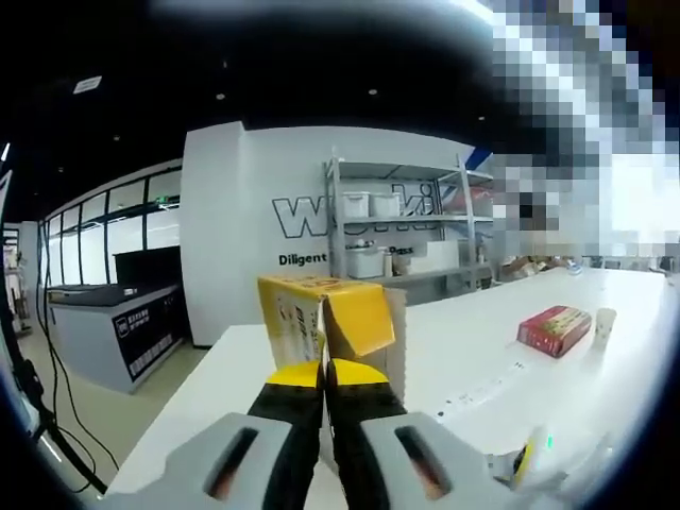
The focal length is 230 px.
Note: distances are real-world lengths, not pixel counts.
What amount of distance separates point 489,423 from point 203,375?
0.61 m

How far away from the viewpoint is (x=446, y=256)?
221.0 centimetres

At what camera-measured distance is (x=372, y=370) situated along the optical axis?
9.7cm

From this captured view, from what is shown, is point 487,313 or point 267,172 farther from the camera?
point 267,172

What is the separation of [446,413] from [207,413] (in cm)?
43.1

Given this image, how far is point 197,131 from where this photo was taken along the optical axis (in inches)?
84.74

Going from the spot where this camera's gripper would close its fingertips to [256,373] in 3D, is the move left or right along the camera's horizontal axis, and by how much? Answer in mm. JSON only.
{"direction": "left", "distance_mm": 188}

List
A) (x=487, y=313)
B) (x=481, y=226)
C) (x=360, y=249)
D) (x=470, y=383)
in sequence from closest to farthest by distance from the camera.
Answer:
(x=470, y=383), (x=487, y=313), (x=360, y=249), (x=481, y=226)

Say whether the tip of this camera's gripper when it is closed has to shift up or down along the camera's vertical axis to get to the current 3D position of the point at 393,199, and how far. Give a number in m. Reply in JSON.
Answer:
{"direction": "up", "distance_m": 0.655}

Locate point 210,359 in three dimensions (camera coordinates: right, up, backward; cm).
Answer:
(-35.3, -28.6, -52.4)

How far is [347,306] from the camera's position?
0.14 meters

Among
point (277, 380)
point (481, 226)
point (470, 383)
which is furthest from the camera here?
point (481, 226)

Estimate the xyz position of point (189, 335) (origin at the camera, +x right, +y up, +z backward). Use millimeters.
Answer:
(-1814, -953, -2270)

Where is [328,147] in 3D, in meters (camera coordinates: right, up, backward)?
(-0.079, 1.310, -2.436)

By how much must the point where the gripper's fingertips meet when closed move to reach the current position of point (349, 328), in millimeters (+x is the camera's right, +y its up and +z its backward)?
(11, 7, -12)

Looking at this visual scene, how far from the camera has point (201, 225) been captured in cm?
219.9

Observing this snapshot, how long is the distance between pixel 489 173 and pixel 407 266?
217.9 cm

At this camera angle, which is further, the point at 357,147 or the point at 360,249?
the point at 357,147

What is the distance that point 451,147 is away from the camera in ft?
8.91

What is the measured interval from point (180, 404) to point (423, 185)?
302.1 centimetres

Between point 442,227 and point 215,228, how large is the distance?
270.8 centimetres

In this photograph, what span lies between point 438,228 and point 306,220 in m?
1.63

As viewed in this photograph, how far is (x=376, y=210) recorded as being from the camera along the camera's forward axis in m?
2.20

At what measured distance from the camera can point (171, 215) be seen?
8.094ft

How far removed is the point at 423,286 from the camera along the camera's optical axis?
2.46 metres

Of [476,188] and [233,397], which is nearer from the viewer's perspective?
[233,397]

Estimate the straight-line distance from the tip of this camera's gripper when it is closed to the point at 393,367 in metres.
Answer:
0.07
